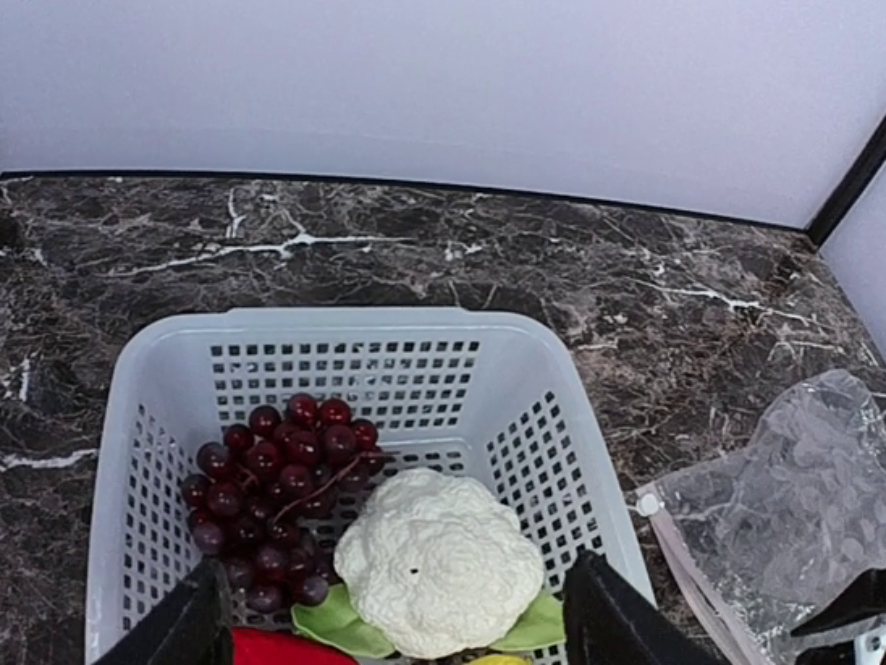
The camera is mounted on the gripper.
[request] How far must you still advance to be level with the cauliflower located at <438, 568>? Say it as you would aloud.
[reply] Eleven centimetres.
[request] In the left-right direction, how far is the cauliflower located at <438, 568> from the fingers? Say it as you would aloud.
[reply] Two centimetres right.
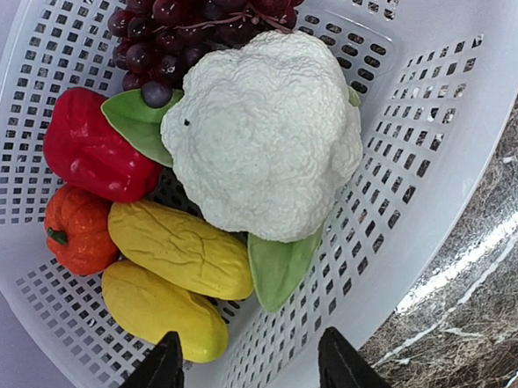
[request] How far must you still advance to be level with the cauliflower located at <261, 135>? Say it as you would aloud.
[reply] Six centimetres.
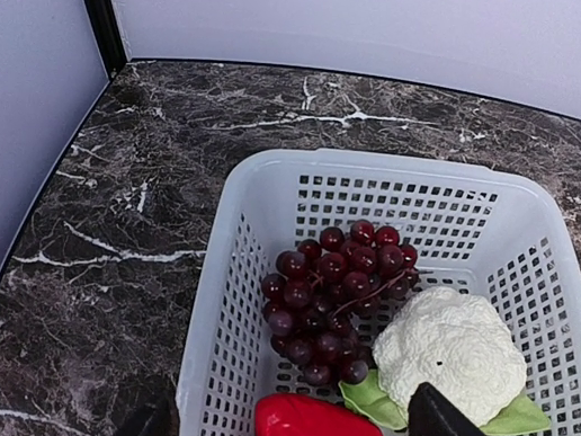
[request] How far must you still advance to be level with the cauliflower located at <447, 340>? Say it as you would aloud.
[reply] Eleven centimetres.
